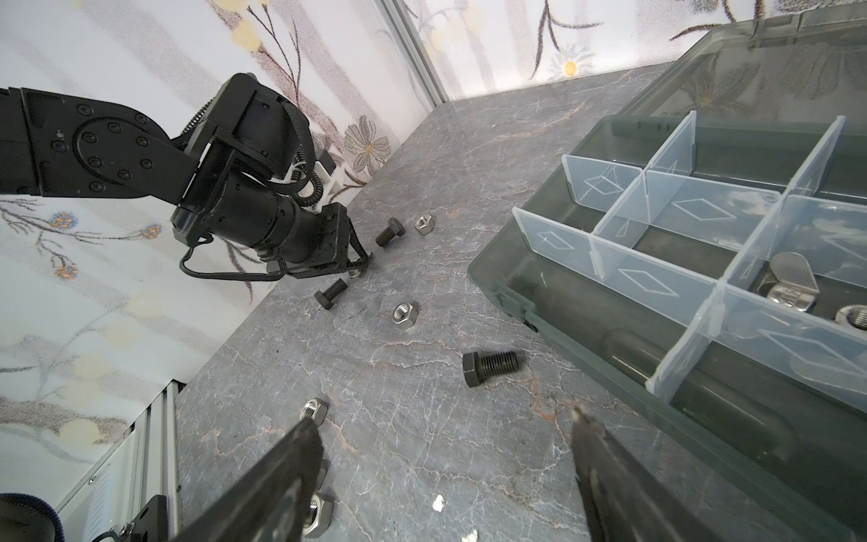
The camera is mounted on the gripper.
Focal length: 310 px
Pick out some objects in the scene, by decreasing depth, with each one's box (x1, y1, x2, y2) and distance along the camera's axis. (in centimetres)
- black hex bolt: [375, 217, 405, 247], 42.1 cm
- silver hex nut: [415, 214, 436, 236], 40.2 cm
- silver hex nut: [392, 301, 419, 330], 32.1 cm
- silver hex nut: [299, 398, 328, 425], 30.1 cm
- clear plastic divider: [562, 155, 642, 211], 26.6 cm
- clear plastic divider: [645, 111, 697, 175], 23.5 cm
- black hex bolt: [463, 351, 519, 388], 23.4 cm
- clear plastic divider: [513, 208, 715, 326], 17.8 cm

